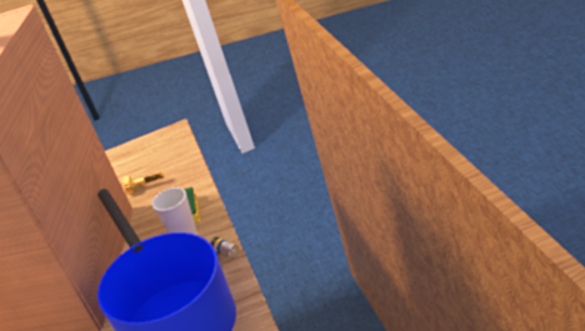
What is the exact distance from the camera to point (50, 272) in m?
1.079

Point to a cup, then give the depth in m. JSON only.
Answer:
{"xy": [175, 215], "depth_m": 1.239}

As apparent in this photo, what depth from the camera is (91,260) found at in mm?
1184

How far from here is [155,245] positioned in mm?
1160

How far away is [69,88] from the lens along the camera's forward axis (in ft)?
4.090

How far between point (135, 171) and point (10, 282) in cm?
51.1

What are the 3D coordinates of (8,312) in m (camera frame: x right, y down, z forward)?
(-0.484, 0.252, 1.131)

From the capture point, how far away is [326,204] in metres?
2.439

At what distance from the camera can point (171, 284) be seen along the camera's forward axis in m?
1.209

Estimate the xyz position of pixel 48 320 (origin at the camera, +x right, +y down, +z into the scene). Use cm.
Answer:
(-41.7, 26.6, 114.3)

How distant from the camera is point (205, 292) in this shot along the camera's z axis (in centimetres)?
102.1

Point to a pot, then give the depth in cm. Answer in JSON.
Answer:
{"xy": [163, 291], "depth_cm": 120.4}

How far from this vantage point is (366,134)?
132.7 centimetres

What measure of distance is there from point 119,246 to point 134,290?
17.6 cm
